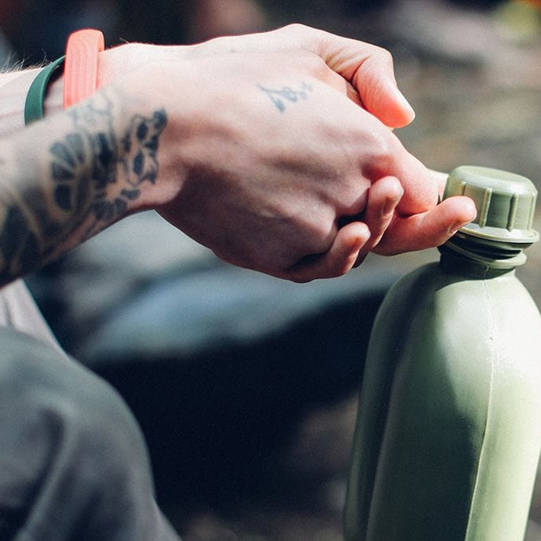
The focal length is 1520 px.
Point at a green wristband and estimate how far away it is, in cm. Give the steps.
Position in the image: (40, 91)
Endpoints: (25, 123), (62, 54)
Apparent size = √((62 - 25)² + (123 - 54)²) = 78 px
Real size ≈ 3.7 cm
Distance = focal length × real size / apparent size = 1520 × 3.7 / 78 = 72.1 cm
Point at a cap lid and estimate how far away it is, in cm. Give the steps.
Position in the image: (497, 203)
Endpoints: (454, 169), (538, 237)
Apparent size = √((538 - 454)² + (237 - 169)²) = 108 px
Real size ≈ 4.9 cm
Distance = focal length × real size / apparent size = 1520 × 4.9 / 108 = 69.0 cm
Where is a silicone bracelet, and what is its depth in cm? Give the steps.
Position in the image: (81, 65)
Endpoints: (70, 106), (89, 29)
Apparent size = √((89 - 70)² + (106 - 29)²) = 79 px
Real size ≈ 3.7 cm
Distance = focal length × real size / apparent size = 1520 × 3.7 / 79 = 71.2 cm
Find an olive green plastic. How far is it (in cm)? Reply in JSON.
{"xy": [450, 421], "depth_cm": 68.3}
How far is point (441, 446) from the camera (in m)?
0.685
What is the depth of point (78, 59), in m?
0.711
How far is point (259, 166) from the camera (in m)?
0.675
